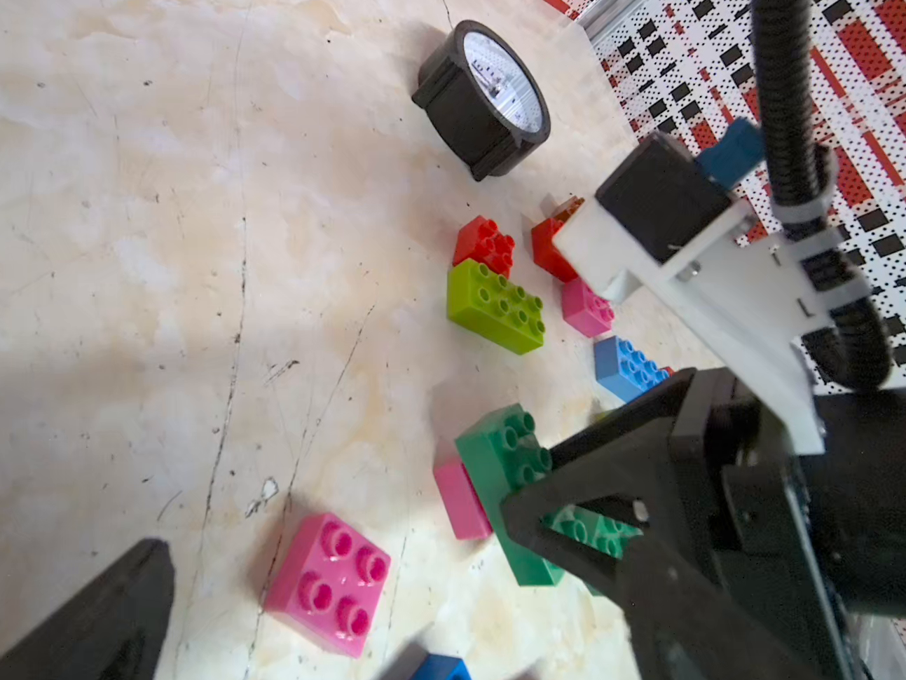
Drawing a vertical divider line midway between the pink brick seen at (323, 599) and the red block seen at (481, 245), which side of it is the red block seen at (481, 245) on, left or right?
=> right
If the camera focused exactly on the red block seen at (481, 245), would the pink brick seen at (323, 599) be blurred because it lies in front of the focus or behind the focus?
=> in front of the focus
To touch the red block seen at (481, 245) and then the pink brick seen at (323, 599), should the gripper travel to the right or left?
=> left
